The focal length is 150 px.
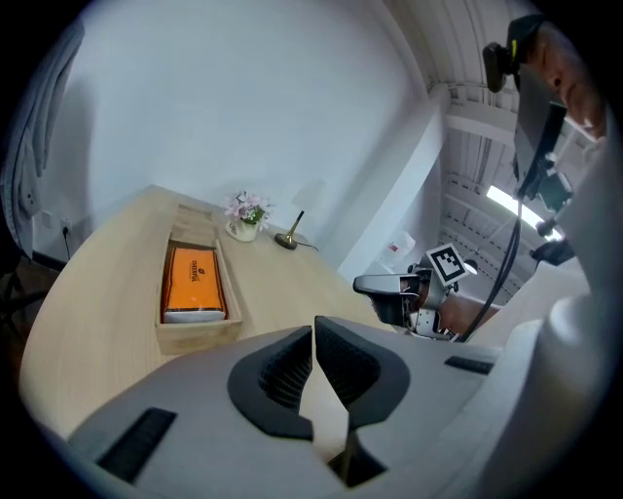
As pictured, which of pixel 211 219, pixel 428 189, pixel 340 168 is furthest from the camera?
pixel 428 189

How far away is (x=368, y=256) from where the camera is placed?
139.4cm

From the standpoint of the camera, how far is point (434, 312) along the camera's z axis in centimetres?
18.2

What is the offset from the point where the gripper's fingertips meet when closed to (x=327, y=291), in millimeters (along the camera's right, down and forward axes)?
(49, 122, 465)

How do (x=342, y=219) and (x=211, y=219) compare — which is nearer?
(x=211, y=219)

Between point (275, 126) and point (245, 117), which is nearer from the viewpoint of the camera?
point (245, 117)

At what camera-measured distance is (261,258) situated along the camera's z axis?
0.512 meters

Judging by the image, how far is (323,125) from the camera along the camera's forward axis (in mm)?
739

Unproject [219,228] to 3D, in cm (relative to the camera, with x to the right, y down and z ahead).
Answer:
(-36.5, -7.7, 51.2)

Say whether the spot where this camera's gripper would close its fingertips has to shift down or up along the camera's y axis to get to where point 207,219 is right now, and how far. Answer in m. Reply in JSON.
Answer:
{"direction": "up", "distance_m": 0.139}

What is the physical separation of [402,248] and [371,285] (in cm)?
163.4

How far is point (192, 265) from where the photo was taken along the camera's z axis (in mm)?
211

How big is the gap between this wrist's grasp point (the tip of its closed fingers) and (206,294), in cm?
18.8

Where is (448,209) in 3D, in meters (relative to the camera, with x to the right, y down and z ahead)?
(3.380, -0.984, 2.853)

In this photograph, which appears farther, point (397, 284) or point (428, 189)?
point (428, 189)

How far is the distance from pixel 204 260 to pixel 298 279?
343 mm

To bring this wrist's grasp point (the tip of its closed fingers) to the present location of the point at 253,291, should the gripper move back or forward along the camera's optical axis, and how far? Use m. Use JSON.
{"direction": "forward", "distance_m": 0.244}

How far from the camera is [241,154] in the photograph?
2.008 feet

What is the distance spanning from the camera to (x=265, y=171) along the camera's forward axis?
0.725 meters

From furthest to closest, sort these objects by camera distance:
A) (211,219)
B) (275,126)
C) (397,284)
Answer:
(275,126)
(211,219)
(397,284)

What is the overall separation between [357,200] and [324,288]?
0.940 metres

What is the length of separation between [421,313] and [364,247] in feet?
3.705

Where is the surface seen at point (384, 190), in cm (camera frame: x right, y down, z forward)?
(60.1, -48.5, 111.6)

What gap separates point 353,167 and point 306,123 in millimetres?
506

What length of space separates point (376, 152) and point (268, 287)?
4.372 ft

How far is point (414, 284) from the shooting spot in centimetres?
20.3

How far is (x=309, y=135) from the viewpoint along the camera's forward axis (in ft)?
2.426
